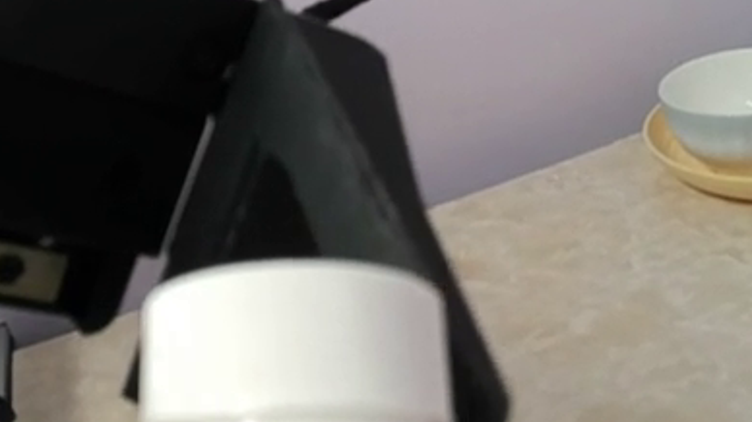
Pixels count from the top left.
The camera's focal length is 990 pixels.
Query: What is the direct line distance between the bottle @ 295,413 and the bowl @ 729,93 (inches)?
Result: About 26.8 in apart.
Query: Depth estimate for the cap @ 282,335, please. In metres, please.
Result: Roughly 0.078 m from the viewpoint.
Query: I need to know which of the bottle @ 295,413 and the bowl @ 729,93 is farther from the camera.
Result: That's the bowl.
